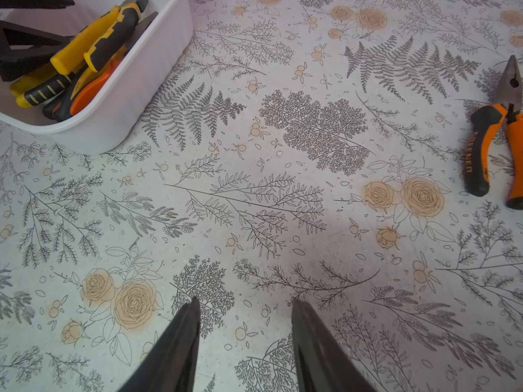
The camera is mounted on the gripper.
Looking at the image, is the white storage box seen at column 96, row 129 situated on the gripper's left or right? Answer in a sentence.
With respect to the fingers, the white storage box seen at column 96, row 129 is located on the left.
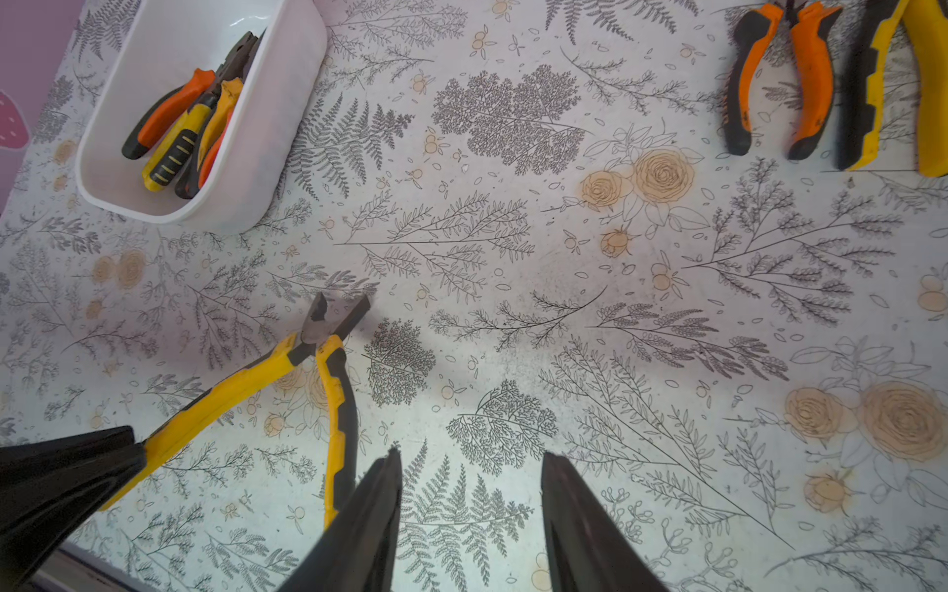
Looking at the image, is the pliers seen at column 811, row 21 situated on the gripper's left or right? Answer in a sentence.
With respect to the fingers, the pliers seen at column 811, row 21 is located on the right.
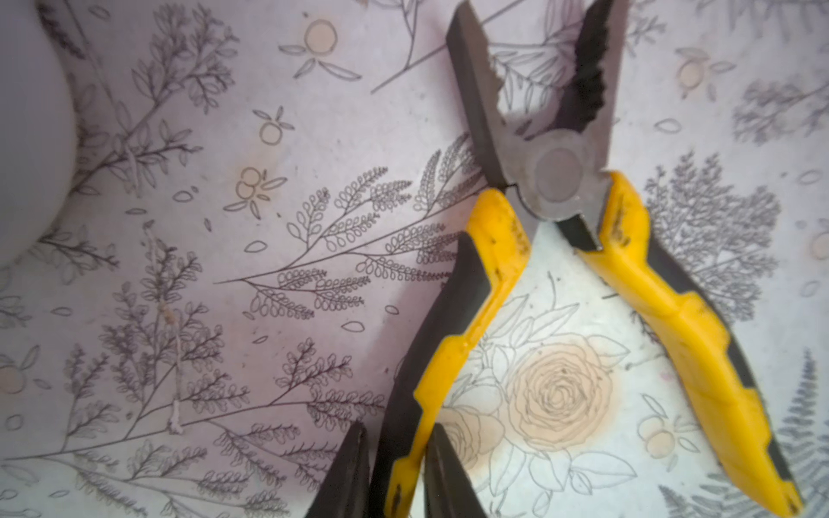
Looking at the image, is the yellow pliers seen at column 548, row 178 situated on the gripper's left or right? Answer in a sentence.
With respect to the fingers, the yellow pliers seen at column 548, row 178 is located on the right.
